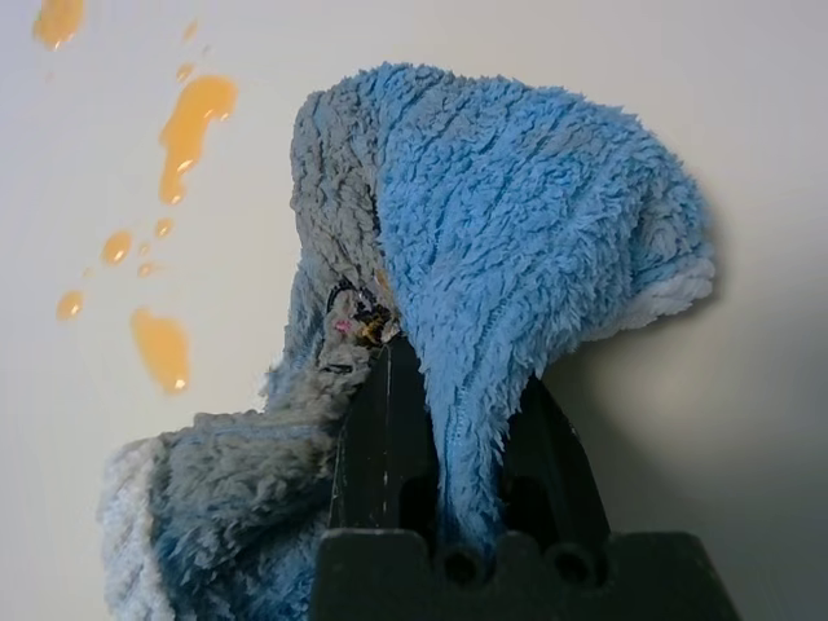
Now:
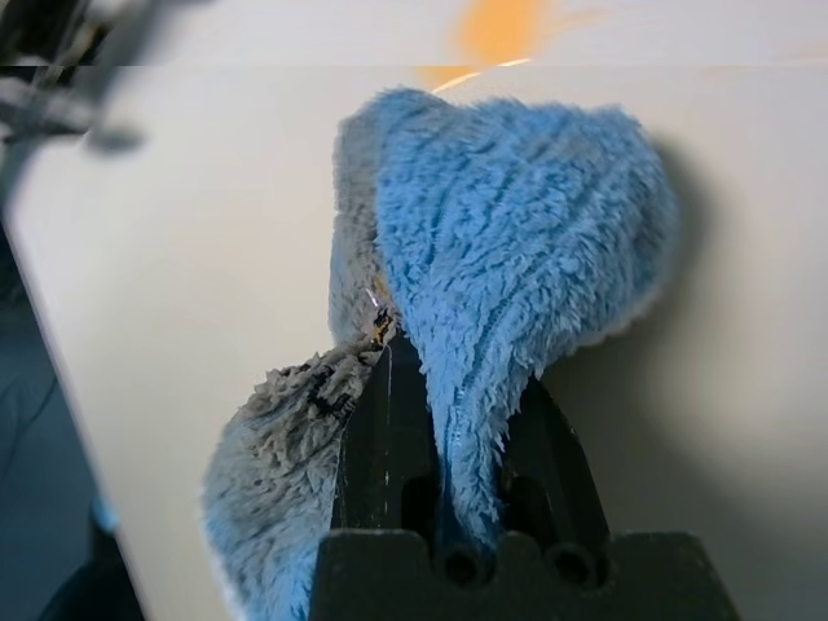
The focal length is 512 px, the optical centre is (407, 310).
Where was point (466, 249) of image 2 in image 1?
moved
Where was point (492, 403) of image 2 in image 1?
moved
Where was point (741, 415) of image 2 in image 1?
[219, 187]
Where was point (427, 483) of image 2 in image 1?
on the gripper
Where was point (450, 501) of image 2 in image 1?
moved
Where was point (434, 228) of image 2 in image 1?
moved
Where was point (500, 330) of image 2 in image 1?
moved
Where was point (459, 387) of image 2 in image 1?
moved
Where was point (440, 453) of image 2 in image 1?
on the gripper
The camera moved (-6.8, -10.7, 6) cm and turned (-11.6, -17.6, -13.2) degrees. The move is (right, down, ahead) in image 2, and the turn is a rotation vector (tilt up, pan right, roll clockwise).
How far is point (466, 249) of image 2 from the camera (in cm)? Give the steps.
Match in image 1: it moved, so can't triangulate
Depth ≈ 9.6 cm
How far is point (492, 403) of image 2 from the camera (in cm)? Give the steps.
Match in image 1: it moved, so can't triangulate
Depth ≈ 8.2 cm
